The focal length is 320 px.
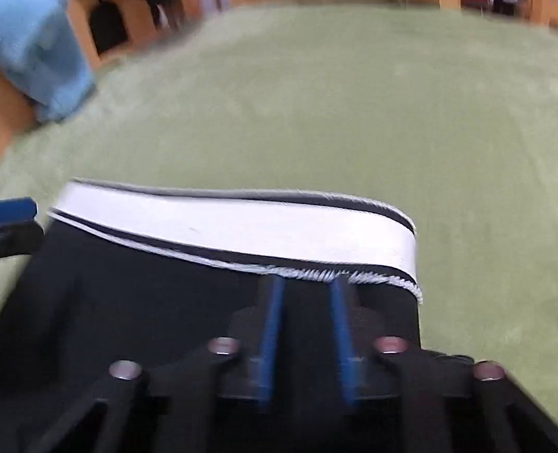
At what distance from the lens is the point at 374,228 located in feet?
0.495

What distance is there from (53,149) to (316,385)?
61.7 centimetres

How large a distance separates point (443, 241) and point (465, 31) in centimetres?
60.7

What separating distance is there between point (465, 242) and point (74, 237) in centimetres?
28.5

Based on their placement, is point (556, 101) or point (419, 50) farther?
point (419, 50)

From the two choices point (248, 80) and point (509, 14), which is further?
point (509, 14)

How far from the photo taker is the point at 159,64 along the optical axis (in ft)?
2.259

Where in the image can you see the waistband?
[247, 227]

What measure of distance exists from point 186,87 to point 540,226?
56.2cm

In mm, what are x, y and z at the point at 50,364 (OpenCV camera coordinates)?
(-147, 90, 155)

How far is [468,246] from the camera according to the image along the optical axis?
0.692 ft

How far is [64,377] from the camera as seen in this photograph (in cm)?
14.7

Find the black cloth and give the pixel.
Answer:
(143,316)

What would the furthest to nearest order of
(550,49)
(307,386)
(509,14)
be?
(509,14), (550,49), (307,386)

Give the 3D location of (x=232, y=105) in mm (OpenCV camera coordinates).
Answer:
(-68, -170, 434)

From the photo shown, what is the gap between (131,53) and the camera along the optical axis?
0.820 metres

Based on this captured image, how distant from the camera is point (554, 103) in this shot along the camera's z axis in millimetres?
318

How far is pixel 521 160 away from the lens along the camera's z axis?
25.9 centimetres

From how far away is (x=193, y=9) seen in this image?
95.4 cm

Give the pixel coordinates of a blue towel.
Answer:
(12, 29)
